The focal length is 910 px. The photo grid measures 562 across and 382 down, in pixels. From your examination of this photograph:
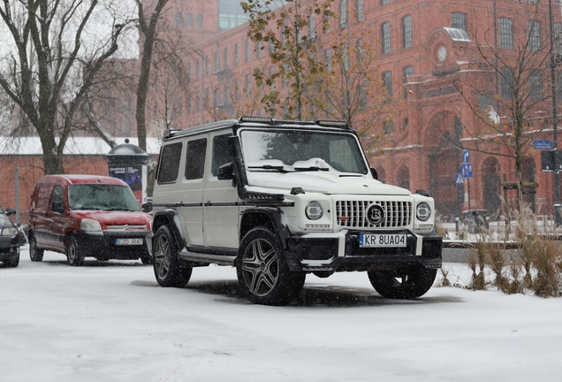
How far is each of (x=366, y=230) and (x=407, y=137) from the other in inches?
2056

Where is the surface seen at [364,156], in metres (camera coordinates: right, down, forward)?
(1.11, -0.45, 12.16)

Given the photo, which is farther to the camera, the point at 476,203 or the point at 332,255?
the point at 476,203

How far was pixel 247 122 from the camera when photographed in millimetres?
11508

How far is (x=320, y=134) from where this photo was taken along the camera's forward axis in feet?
39.0

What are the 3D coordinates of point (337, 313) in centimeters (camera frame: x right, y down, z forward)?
(60, 131, 976)

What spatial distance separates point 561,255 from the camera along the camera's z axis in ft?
37.2

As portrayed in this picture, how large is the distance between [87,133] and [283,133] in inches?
1033

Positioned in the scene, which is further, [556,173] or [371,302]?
[556,173]

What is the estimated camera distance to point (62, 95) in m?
33.7

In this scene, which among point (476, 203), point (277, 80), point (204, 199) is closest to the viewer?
point (204, 199)

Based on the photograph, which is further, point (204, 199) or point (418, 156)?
point (418, 156)

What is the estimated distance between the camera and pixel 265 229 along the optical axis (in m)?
10.4

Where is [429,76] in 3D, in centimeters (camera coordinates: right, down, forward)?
(977, -755, 6019)

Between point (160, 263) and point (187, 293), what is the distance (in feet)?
3.93

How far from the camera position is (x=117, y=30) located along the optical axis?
30875 millimetres

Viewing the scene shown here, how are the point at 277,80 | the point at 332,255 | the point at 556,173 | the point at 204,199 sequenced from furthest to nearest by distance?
the point at 277,80
the point at 556,173
the point at 204,199
the point at 332,255

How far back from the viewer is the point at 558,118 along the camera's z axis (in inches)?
1831

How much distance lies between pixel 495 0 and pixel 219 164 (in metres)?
53.2

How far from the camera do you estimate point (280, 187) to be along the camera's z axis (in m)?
10.6

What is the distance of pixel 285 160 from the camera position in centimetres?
1146

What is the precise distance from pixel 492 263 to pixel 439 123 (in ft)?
158

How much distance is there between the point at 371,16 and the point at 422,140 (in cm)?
1240
